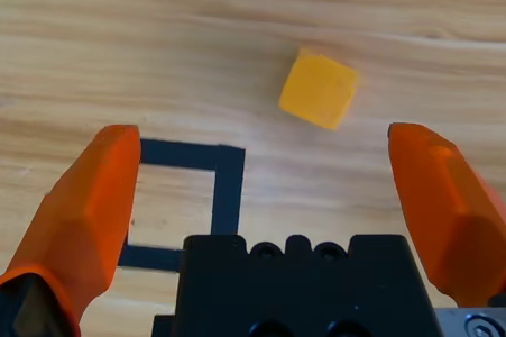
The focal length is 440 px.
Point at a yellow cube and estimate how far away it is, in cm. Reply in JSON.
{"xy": [321, 85], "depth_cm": 27.6}
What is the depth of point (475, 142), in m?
0.30
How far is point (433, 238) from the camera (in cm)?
11.6
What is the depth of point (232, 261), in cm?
7.8
